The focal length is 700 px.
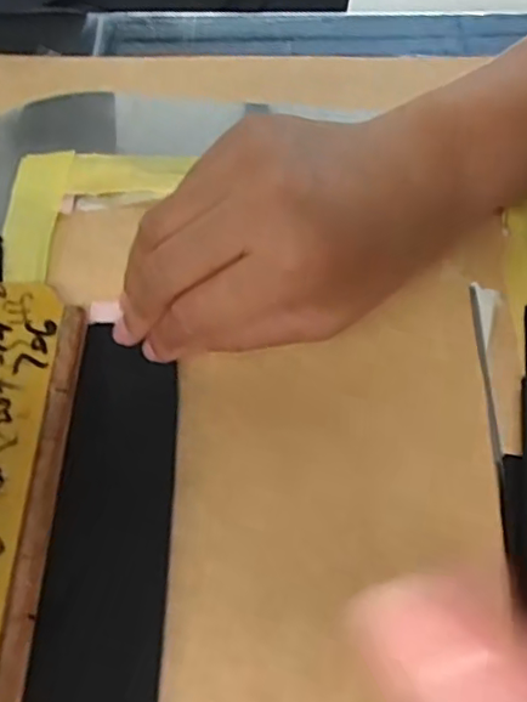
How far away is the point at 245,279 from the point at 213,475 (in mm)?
78

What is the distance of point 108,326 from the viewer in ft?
0.968

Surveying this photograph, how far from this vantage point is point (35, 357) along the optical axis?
281 millimetres

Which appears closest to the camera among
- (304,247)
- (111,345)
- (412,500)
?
(304,247)

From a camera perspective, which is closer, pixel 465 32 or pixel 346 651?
pixel 346 651

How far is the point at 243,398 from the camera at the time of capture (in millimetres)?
273

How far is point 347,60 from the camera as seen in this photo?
1.150 ft

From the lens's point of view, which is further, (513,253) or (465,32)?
(465,32)

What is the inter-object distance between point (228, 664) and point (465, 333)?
15.0cm

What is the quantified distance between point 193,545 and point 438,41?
281 mm

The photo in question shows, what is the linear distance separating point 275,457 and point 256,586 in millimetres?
44

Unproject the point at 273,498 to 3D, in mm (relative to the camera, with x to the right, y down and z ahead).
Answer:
(4, 53, 260)

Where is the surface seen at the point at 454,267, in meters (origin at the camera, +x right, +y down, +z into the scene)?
(0.083, -0.036, 0.295)

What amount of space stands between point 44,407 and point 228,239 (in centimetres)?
10.0

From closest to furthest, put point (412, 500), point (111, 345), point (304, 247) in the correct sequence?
point (304, 247) → point (412, 500) → point (111, 345)

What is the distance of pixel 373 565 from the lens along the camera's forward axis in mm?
248

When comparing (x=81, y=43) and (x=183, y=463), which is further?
(x=81, y=43)

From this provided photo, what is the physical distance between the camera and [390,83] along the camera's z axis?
1.137 ft

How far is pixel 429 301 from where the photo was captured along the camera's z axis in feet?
0.947

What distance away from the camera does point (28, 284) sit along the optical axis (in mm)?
297

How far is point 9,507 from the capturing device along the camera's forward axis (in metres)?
0.258

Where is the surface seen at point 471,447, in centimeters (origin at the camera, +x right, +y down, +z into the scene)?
(7.8, 3.6, 26.0)

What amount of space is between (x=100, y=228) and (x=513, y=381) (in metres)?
0.190
